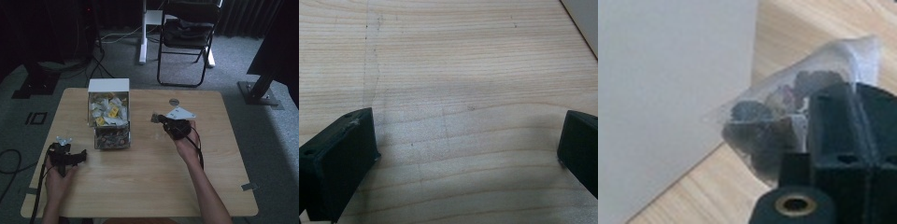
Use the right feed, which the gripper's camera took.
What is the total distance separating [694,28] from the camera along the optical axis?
0.744 ft

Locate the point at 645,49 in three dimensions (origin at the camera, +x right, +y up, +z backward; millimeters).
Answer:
(-41, 26, -208)

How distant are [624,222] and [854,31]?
0.238 m

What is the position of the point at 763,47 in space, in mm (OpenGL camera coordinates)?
(13, 50, -379)

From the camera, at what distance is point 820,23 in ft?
1.327

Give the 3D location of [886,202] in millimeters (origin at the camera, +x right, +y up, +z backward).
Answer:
(23, -15, -80)

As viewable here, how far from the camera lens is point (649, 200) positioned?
272 mm

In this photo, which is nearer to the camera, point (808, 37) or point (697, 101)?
point (697, 101)

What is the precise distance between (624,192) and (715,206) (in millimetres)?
51

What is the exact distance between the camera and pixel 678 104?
0.815 feet

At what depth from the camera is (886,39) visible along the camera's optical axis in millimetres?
394

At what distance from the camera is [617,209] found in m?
0.252

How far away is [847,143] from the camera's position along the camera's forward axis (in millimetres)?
88

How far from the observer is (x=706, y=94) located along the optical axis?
0.868 ft

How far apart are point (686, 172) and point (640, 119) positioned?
0.229 feet

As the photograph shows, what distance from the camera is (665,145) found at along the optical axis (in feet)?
0.846

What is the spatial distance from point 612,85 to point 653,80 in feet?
0.076

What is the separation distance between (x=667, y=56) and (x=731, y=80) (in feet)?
0.203
